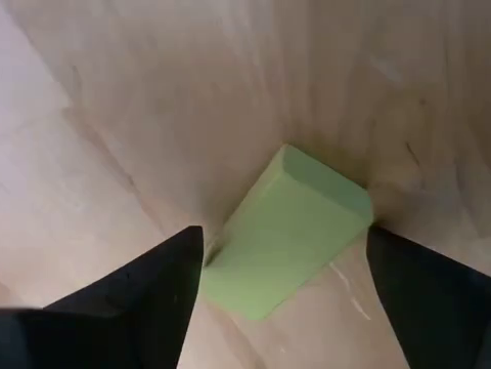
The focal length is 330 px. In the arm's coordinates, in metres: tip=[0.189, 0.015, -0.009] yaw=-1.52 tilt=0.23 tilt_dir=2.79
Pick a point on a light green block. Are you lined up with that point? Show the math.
Light green block: at (287, 231)
Going straight down, the gripper lands at: (289, 245)
Error right in the image ~ 0.000 m
Error up in the image ~ 0.012 m
Image right, in the arm's axes = (cos(yaw), sin(yaw)) = (cos(-1.52), sin(-1.52)) = (0.051, -0.999)
Image up, in the arm's axes = (-sin(yaw), cos(yaw)) = (0.999, 0.051)
Move = error right * image right + error up * image up = 0.000 * (0.051, -0.999) + 0.012 * (0.999, 0.051) = (0.012, 0.001) m
Target = tip + move = (0.189, 0.015) + (0.012, 0.001) = (0.201, 0.016) m
Length of the move = sqrt(0.012**2 + 0.001**2) = 0.012 m
Lined up (within 0.02 m)? 0.012 < 0.02, so yes
